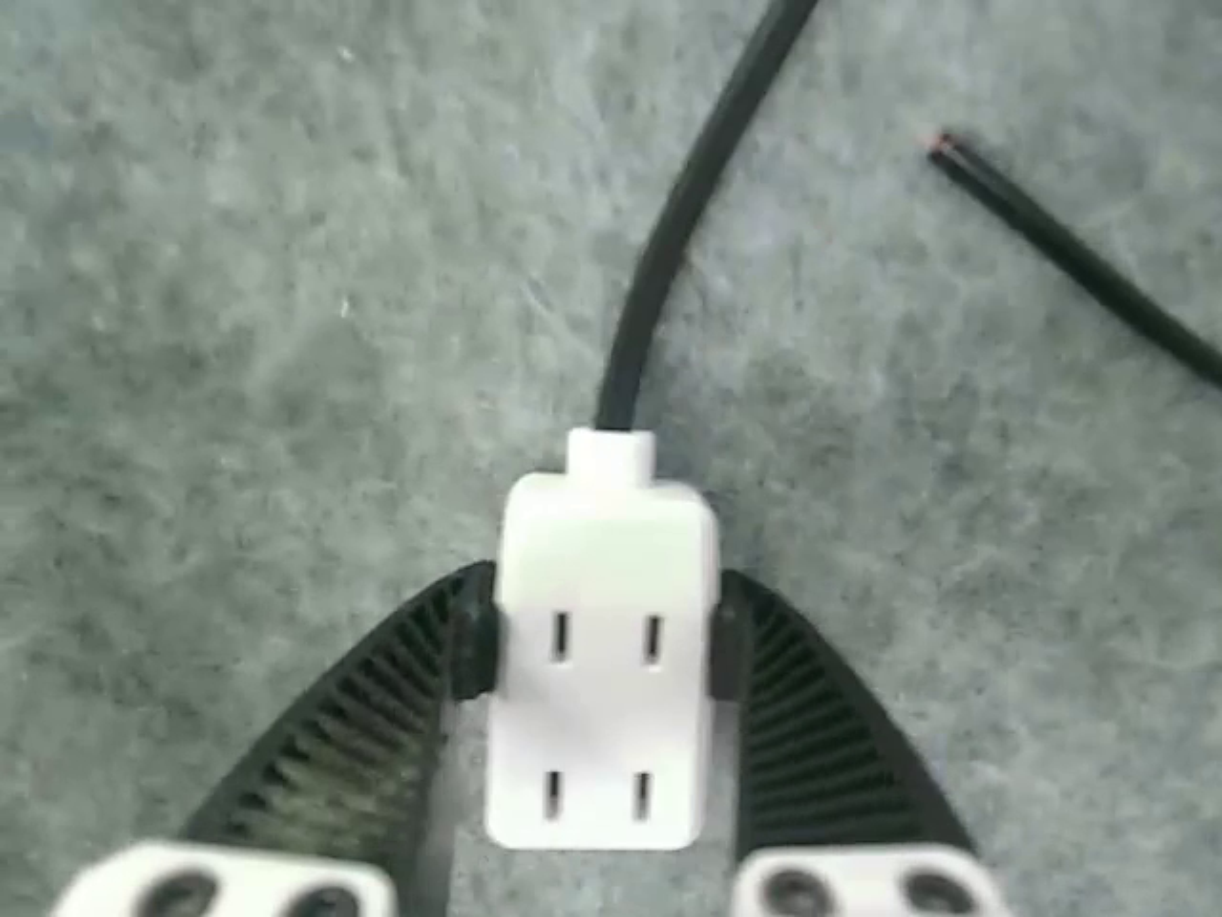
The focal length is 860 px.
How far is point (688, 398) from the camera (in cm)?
12.3
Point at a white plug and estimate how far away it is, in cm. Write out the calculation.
Location: (608, 577)
Endpoints: (594, 849), (614, 433)
Apparent size = √((614 - 594)² + (849 - 433)²) = 416 px
Real size ≈ 5.7 cm
Depth = focal length · real size / apparent size = 860 · 5.7 / 416 = 11.8 cm
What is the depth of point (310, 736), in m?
0.091
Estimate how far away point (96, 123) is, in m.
0.120
